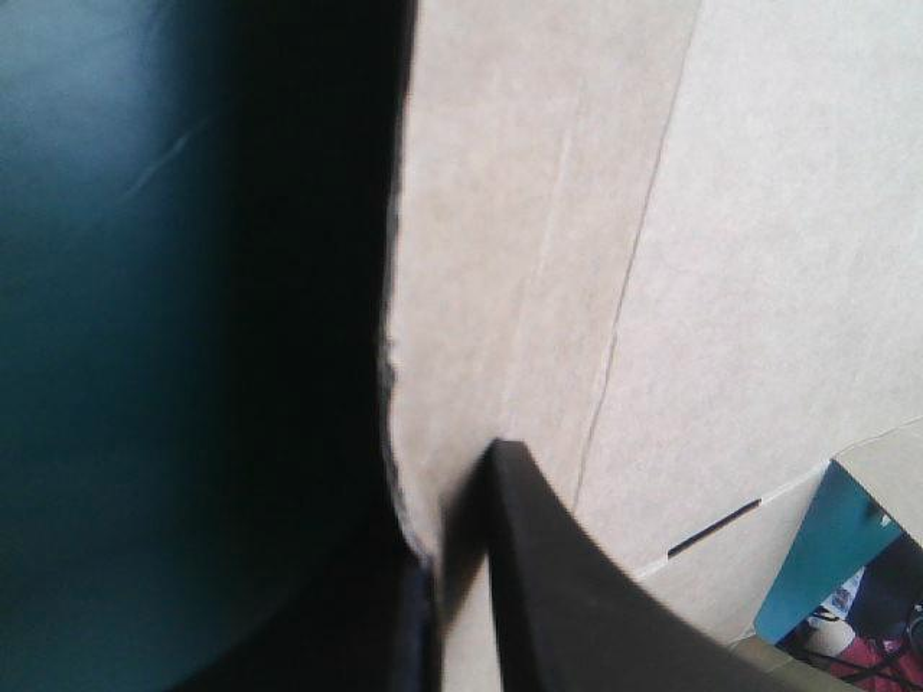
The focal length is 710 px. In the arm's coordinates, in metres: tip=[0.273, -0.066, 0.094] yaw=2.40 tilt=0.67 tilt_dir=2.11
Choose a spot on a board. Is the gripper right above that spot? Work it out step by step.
Board: at (721, 216)
Spot straight below the gripper: (413, 450)
Error right in the image ≈ 0.082 m
Error up in the image ≈ 0.023 m
Image right, in the arm's axes = (cos(yaw), sin(yaw)) = (cos(2.40), sin(2.40)) = (-0.737, 0.675)
Image up, in the arm's axes = (-sin(yaw), cos(yaw)) = (-0.675, -0.737)
Move = error right * image right + error up * image up = 0.082 * (-0.737, 0.675) + 0.023 * (-0.675, -0.737) = (-0.076, 0.038) m
Goal = tip + move = (0.273, -0.066) + (-0.076, 0.038) = (0.197, -0.028) m
Distance to move = sqrt((-0.076)^2 + 0.038^2) = 0.085 m
Lined up (within 0.02 m)? 0.085 >= 0.02, so no
